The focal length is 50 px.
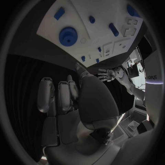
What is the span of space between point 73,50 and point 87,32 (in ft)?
0.289

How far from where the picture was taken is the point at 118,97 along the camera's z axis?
1012mm

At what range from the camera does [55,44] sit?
131 millimetres

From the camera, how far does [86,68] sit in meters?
0.436

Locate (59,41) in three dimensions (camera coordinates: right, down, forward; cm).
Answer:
(-8.0, -11.5, 12.8)

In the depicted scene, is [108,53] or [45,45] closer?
[45,45]

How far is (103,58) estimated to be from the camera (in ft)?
1.019

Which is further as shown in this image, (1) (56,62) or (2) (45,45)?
(1) (56,62)

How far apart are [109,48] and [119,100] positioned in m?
1.320

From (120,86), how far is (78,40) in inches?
60.19

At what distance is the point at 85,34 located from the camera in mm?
130

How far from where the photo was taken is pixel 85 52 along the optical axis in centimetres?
21.9

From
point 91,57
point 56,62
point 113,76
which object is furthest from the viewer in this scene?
point 113,76

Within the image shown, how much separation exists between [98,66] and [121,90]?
1.249 meters

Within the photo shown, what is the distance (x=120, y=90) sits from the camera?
3.506 ft

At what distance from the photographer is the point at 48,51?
0.147 m

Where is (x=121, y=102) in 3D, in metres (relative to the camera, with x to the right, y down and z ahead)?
(1.157, 0.485, 1.001)

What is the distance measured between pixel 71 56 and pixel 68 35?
0.414 feet

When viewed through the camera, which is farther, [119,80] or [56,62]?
[119,80]

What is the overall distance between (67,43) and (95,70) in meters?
0.496

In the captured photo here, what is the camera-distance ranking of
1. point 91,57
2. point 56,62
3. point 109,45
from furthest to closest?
1. point 91,57
2. point 56,62
3. point 109,45

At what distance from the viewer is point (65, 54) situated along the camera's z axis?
20.0cm

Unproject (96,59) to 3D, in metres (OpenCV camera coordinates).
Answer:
(0.107, -0.134, 0.316)
